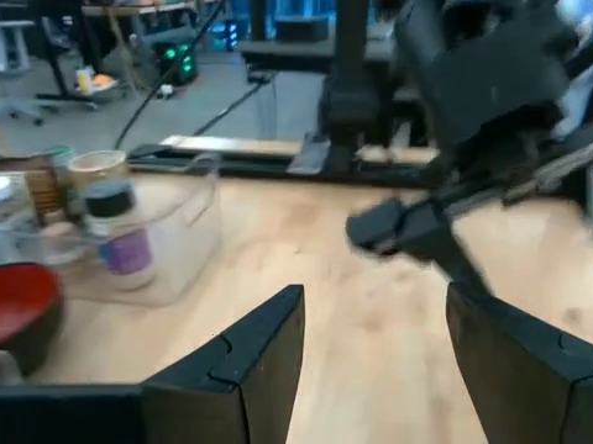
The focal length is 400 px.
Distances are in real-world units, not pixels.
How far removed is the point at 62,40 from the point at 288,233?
4389 millimetres

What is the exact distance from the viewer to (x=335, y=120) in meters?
0.596

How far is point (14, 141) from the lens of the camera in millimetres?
3339

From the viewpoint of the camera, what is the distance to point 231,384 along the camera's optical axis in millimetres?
59

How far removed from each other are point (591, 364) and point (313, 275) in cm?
39.8

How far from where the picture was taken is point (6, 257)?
1.450 feet

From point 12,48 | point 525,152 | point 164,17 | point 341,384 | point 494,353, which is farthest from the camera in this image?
point 164,17

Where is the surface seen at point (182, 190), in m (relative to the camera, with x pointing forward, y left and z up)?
(0.649, 0.177, 0.049)

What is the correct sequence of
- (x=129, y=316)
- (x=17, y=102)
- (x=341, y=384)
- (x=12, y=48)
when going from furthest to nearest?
1. (x=17, y=102)
2. (x=12, y=48)
3. (x=129, y=316)
4. (x=341, y=384)

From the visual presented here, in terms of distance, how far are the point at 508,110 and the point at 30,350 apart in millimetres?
367

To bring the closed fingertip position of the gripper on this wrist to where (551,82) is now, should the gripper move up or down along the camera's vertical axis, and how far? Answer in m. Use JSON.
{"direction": "up", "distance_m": 0.071}

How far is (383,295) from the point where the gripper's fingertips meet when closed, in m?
0.323

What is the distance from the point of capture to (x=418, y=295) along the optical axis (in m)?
0.414

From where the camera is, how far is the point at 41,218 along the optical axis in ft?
1.568

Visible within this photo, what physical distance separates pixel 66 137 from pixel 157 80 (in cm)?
140.6

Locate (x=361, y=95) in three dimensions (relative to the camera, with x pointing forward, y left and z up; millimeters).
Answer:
(569, -94, 182)

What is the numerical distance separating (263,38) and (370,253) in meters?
0.978

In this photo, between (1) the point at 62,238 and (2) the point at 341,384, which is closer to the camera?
(2) the point at 341,384

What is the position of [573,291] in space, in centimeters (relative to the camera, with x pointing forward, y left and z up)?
(40.3, -30.1, -7.6)

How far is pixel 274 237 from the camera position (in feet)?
1.721

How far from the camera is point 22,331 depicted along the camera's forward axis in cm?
31.5

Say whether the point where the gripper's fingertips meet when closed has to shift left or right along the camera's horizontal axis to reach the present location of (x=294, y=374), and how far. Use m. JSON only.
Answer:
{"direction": "left", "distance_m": 0.021}

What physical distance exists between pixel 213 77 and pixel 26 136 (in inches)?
86.58

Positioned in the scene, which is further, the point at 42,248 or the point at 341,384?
the point at 42,248

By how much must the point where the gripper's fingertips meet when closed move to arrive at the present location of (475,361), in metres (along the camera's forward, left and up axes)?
(-0.023, -0.019, -0.011)

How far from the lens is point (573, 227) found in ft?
1.667

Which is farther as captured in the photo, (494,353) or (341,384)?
(341,384)
